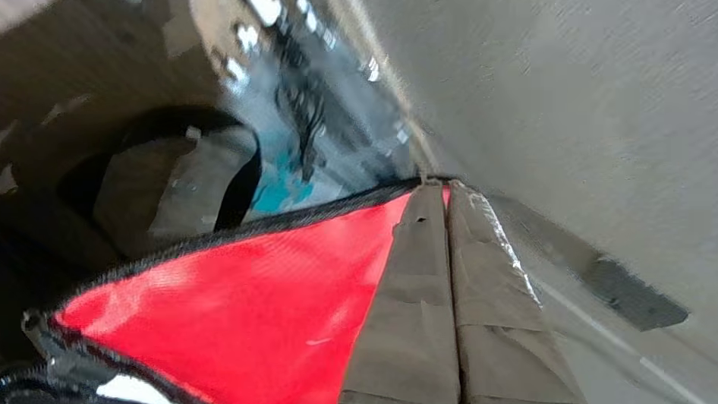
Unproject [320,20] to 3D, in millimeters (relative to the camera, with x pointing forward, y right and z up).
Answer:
(400, -29, 144)

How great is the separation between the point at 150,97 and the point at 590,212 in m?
0.354

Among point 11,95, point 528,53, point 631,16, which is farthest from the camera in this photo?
point 11,95

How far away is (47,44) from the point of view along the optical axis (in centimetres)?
32.2

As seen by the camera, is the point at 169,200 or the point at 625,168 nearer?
the point at 625,168

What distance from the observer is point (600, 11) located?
199mm

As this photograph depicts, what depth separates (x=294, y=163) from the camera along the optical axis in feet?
1.684

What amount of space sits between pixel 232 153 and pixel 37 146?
0.154 metres

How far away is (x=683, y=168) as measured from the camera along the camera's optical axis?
0.240 metres

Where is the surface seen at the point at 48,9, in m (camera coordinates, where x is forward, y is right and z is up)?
(0.311, -0.183, 0.114)

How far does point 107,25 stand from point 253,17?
0.346ft

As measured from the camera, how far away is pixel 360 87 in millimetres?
470

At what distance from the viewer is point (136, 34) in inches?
13.97

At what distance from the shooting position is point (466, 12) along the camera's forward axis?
282 millimetres

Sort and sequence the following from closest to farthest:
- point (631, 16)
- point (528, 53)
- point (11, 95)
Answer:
point (631, 16) < point (528, 53) < point (11, 95)

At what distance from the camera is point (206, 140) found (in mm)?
448

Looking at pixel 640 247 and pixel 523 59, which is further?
pixel 640 247

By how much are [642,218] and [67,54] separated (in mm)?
392

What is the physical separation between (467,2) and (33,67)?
267mm

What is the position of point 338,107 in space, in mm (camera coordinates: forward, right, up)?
(487, -18, 92)

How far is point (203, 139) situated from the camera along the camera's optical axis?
0.445 metres

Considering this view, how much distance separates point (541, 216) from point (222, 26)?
0.341m

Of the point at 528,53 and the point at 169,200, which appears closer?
the point at 528,53
